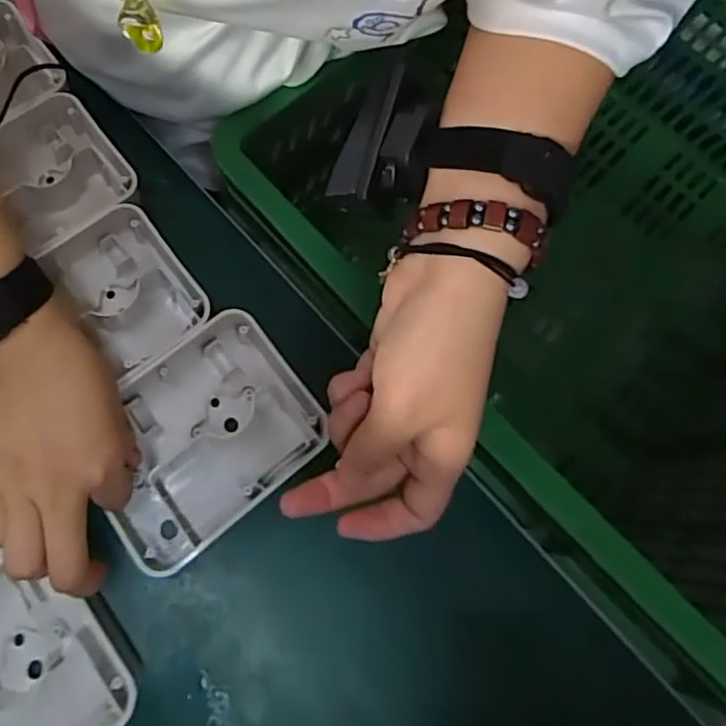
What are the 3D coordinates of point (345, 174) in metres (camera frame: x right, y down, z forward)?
(-0.009, -0.092, 0.297)

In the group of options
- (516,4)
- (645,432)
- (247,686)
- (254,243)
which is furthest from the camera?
(645,432)

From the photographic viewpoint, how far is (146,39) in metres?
0.230

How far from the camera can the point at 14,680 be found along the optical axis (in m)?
0.360

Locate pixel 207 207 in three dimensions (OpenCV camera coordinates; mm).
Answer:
(-121, -123, 474)

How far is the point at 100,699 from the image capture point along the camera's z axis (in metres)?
0.362

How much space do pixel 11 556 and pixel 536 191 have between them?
0.283 m

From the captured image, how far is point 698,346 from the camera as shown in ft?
3.084

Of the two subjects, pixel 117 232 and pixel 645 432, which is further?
pixel 645 432

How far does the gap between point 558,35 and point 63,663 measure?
0.399m

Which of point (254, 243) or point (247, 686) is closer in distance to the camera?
point (247, 686)

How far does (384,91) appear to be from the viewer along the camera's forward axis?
0.960ft

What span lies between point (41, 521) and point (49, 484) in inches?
0.66

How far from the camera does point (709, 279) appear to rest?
943mm

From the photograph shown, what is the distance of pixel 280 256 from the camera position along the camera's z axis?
0.460 metres

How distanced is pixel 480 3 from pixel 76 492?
0.294 metres

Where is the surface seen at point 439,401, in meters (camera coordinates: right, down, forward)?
(0.027, 0.010, 0.270)

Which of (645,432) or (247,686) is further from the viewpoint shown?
(645,432)

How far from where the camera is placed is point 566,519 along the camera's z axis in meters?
0.377

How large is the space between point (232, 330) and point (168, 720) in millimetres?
211

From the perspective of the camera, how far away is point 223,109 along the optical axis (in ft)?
1.221

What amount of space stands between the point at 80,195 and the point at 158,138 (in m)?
0.077

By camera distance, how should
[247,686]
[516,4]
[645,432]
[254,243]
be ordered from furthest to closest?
[645,432] → [254,243] → [247,686] → [516,4]
